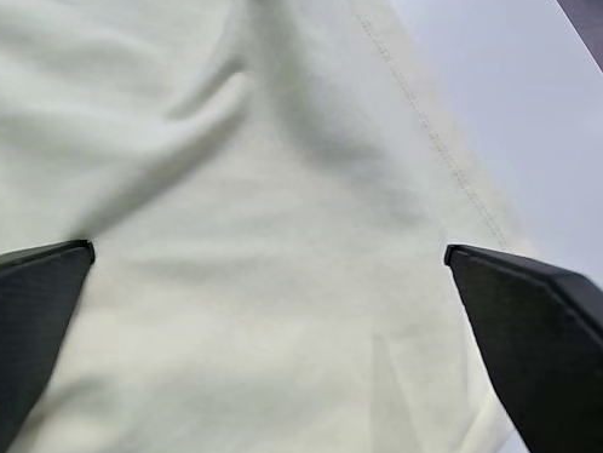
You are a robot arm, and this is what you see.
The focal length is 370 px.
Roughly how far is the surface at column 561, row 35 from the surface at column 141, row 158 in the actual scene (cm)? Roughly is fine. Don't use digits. thirty-four centimetres
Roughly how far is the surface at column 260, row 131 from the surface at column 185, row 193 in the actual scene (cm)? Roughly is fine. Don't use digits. four centimetres
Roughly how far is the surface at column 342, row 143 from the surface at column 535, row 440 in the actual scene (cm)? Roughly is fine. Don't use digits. ten centimetres
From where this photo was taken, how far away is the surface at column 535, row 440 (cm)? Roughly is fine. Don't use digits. seven centimetres
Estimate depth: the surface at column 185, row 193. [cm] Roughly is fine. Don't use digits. eleven centimetres
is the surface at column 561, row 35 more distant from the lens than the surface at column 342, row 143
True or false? true
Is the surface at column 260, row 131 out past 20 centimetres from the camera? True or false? false
